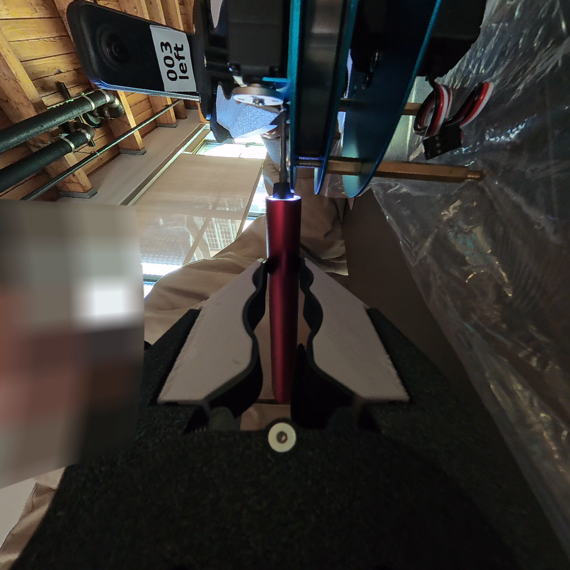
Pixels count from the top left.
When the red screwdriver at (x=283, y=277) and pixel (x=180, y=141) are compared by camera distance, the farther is pixel (x=180, y=141).
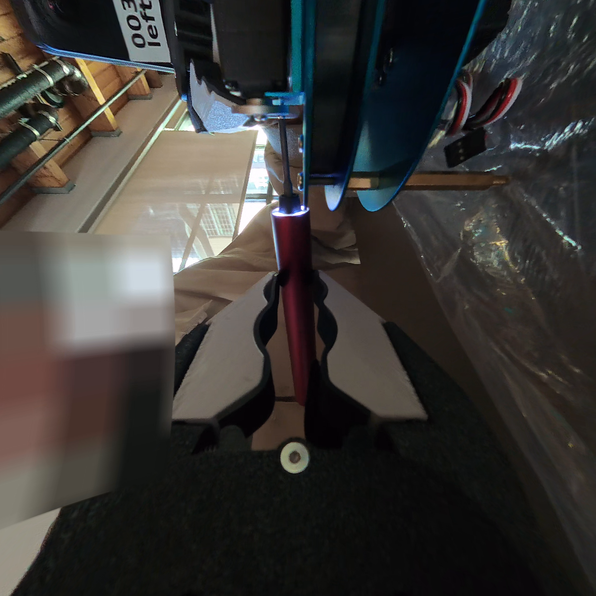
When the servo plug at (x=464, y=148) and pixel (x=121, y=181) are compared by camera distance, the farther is pixel (x=121, y=181).
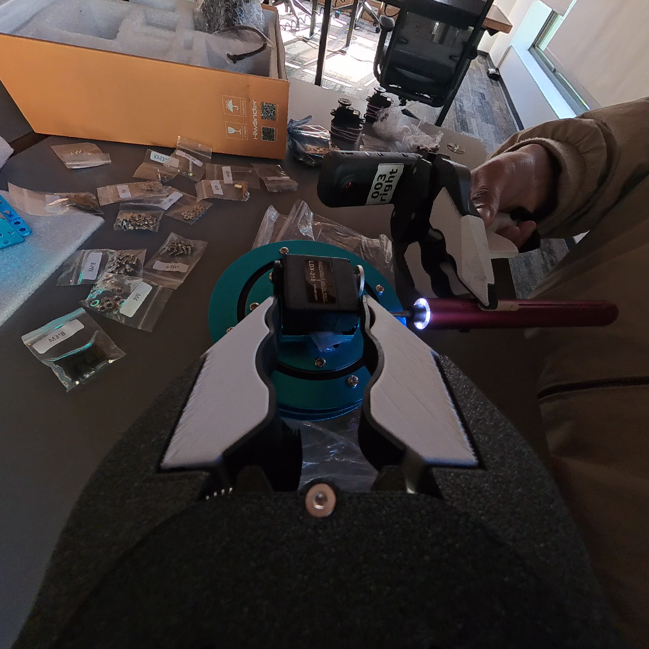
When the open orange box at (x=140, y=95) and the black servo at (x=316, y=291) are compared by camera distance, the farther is the open orange box.
